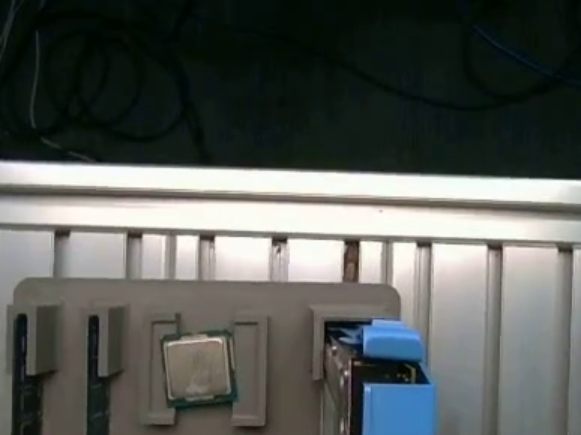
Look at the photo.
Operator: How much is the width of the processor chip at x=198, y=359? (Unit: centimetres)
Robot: 3.6 centimetres
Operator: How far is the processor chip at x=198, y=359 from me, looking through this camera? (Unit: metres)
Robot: 0.306 metres
